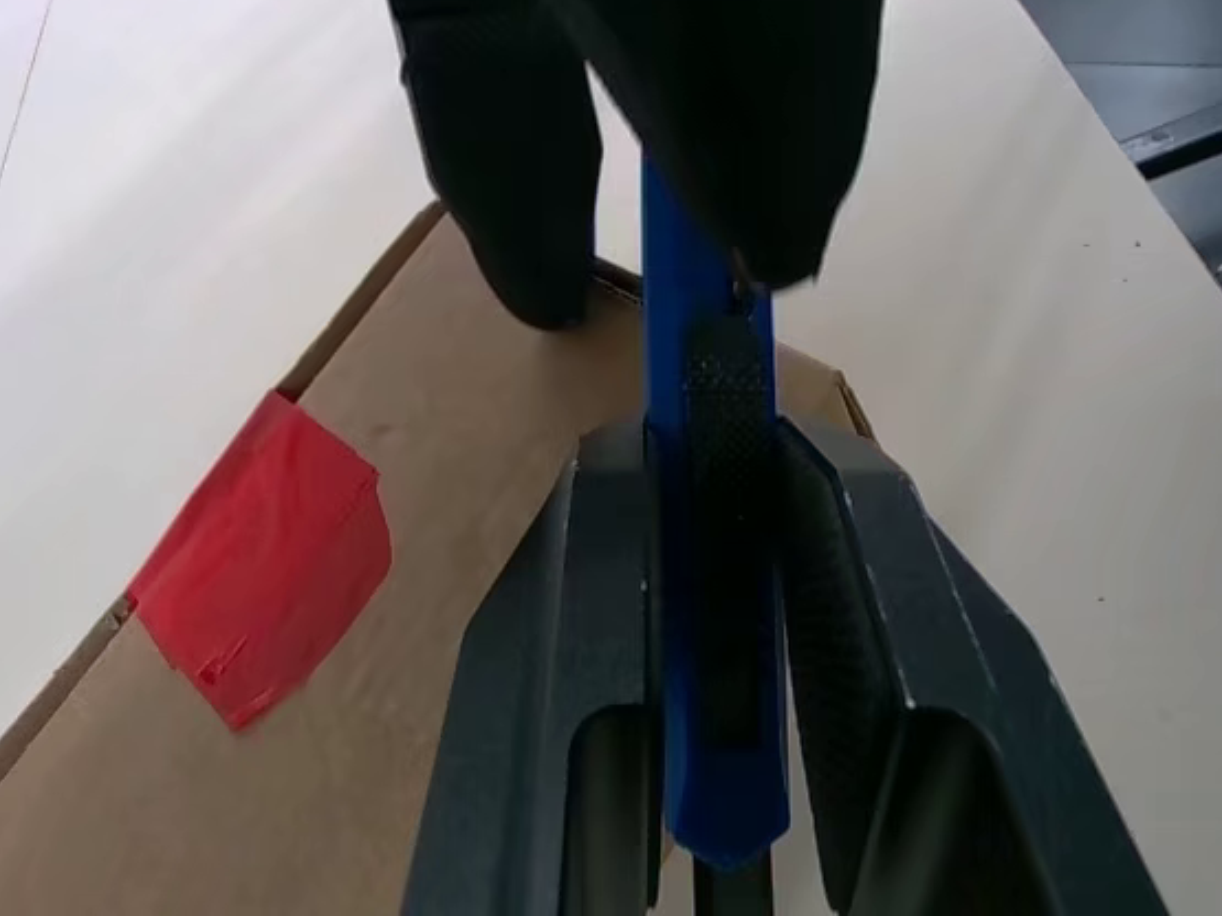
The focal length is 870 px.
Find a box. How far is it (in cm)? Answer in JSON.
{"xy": [119, 800], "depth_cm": 12.3}
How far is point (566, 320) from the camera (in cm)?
14.3
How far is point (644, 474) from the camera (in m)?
0.080
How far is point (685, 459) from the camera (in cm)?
9.1
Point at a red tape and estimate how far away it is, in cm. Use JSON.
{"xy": [271, 558], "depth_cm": 13.2}
